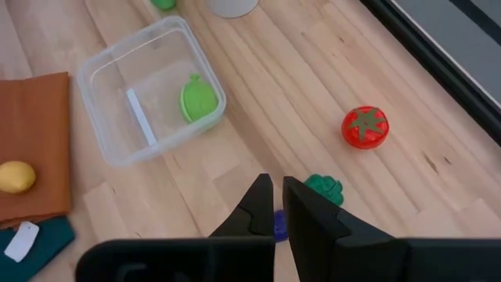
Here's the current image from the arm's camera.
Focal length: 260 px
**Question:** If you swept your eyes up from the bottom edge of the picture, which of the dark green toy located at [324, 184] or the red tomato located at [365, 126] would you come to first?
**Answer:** The dark green toy.

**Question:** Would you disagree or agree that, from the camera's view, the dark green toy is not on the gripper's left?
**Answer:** Agree.

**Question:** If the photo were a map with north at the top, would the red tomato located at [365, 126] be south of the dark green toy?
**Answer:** No.

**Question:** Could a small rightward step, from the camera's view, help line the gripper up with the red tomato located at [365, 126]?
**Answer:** Yes.

